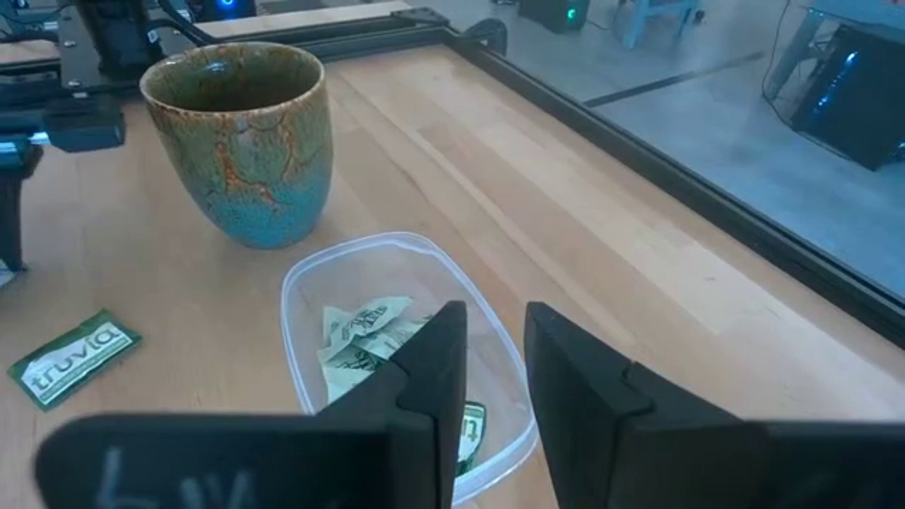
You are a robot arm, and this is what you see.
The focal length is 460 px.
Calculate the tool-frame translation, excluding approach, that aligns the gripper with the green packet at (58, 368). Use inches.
The alignment correction needed for the green packet at (58, 368) in the gripper frame is 8.8 inches to the left and 3.4 inches down.
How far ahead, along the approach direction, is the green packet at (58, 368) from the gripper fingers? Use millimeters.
Measured along the approach axis, the fingertips are short of the green packet at (58, 368) by 110 millimeters.
